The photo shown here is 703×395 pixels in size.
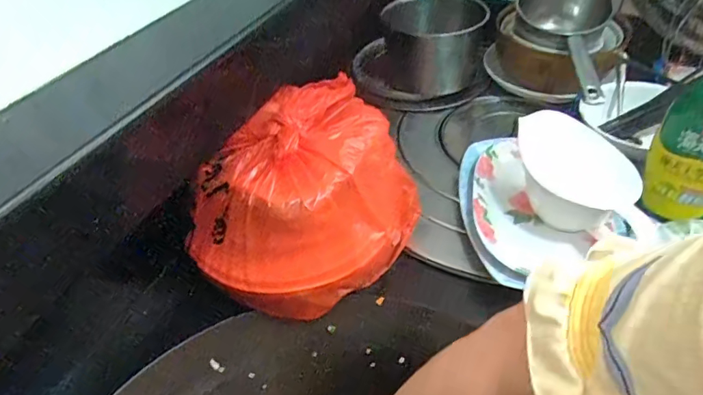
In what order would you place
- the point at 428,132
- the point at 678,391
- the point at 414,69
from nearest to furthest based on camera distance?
the point at 678,391 < the point at 428,132 < the point at 414,69

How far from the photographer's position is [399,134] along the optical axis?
74.3 centimetres

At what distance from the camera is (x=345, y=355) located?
0.55 meters

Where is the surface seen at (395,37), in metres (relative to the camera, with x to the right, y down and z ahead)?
(0.077, -0.279, 0.825)

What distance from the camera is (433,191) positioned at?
65.2 cm

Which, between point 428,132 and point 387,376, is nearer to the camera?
point 387,376

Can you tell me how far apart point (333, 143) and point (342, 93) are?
0.285 feet

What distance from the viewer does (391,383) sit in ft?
1.79

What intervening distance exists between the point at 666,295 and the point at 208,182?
0.41m

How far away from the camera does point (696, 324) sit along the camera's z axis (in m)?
0.21

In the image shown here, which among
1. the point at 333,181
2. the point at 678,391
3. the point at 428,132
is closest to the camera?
the point at 678,391

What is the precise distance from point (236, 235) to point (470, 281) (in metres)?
0.28

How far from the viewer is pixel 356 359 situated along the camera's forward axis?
1.802ft

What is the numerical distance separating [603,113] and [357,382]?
0.53m

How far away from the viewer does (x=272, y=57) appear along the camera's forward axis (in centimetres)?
103.2

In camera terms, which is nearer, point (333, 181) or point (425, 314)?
point (333, 181)

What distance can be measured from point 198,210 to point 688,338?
43.6 centimetres

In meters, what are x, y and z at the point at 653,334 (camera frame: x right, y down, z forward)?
(0.148, 0.067, 0.232)

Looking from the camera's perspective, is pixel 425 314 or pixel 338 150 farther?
pixel 425 314

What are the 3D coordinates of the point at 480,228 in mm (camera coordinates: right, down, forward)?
(156, 38, 575)

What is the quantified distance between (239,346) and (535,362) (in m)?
0.36

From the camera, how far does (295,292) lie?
504 mm

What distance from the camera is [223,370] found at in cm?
53.1
